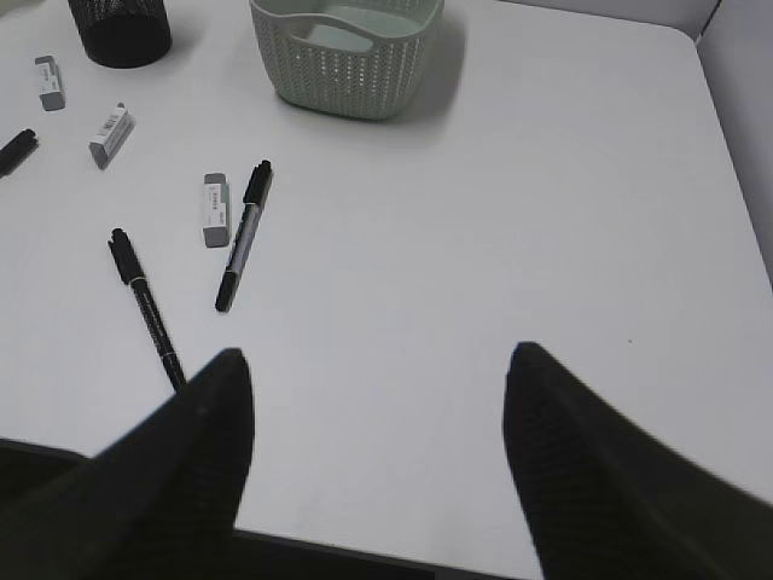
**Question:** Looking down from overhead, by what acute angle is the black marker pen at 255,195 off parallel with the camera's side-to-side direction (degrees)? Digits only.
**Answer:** 86

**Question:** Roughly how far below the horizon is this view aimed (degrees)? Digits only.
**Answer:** 54

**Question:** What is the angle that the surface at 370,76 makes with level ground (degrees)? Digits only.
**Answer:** 81

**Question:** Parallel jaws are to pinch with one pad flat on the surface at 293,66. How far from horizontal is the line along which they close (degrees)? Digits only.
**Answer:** 8

